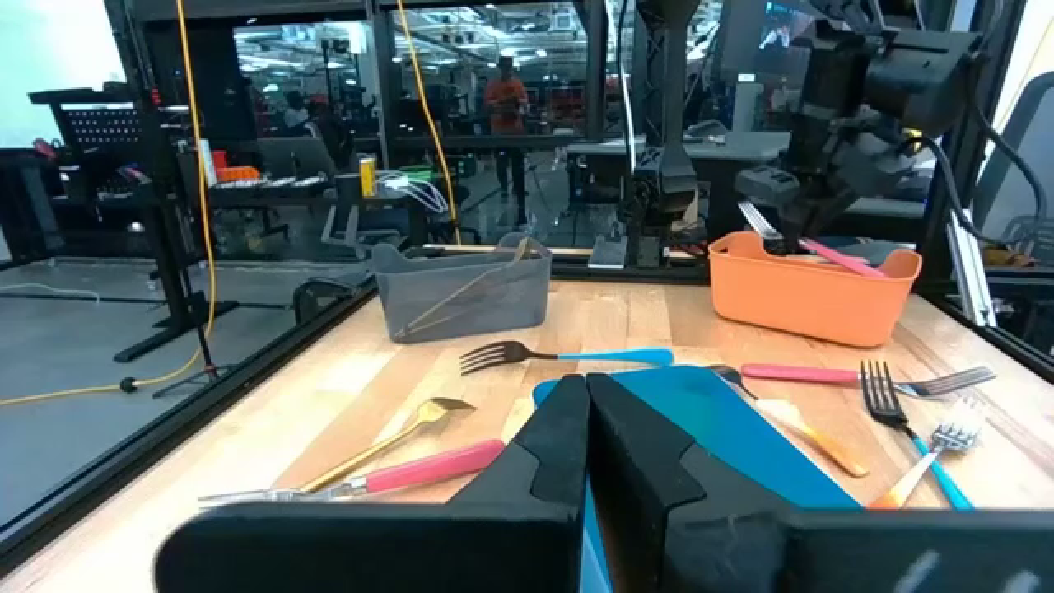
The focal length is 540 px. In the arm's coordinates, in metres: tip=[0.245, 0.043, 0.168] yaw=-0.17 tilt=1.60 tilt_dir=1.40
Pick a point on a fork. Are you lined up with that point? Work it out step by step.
Fork: at (503, 353)
Where the gripper would land if lowered straight down: below the picture
Gap right in the picture ≈ -0.040 m
Gap up in the picture ≈ 0.384 m
Picture right, in the arm's axes = (cos(yaw), sin(yaw)) = (cos(-0.17), sin(-0.17)) = (0.986, -0.169)
Picture up, in the arm's axes = (-sin(yaw), cos(yaw)) = (0.169, 0.986)
Move = gap right * picture right + gap up * picture up = -0.040 * (0.986, -0.169) + 0.384 * (0.169, 0.986) = (0.025, 0.385) m
New position = tip + move = (0.245, 0.043) + (0.025, 0.385) = (0.270, 0.428) m
Distance to move = sqrt(0.025^2 + 0.385^2) = 0.386 m
Lined up (within 0.02 m)? 0.386 >= 0.02, so no
